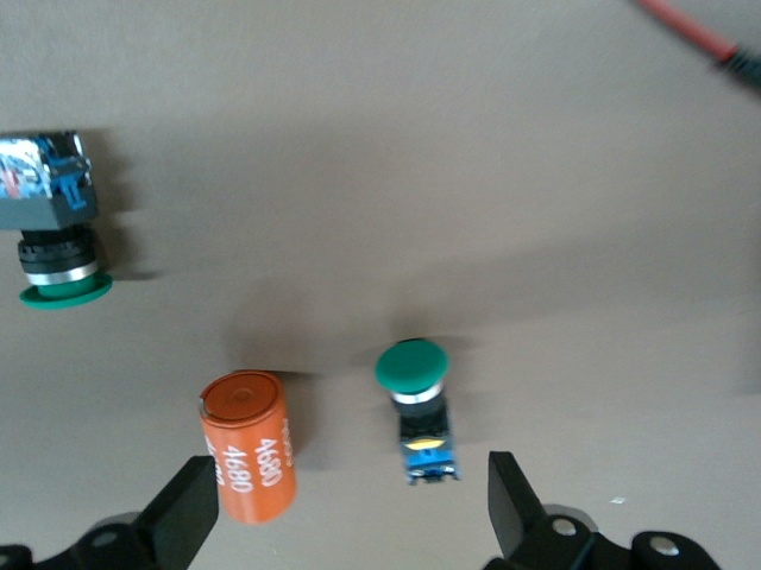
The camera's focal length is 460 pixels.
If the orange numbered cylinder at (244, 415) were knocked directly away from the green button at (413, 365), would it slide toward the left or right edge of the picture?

left

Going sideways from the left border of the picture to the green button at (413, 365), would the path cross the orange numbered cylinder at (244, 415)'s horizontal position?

yes

